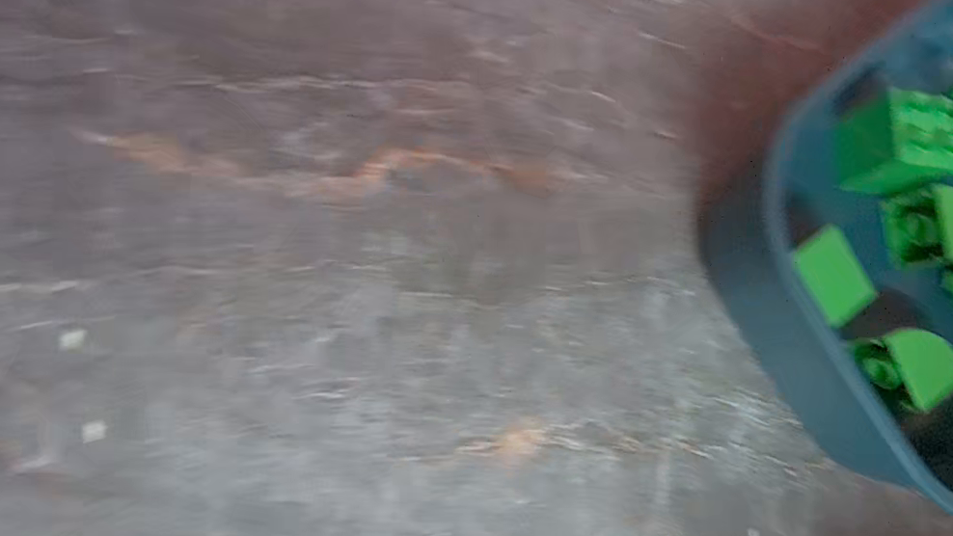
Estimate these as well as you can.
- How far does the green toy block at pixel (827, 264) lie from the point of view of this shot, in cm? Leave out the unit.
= 26.3
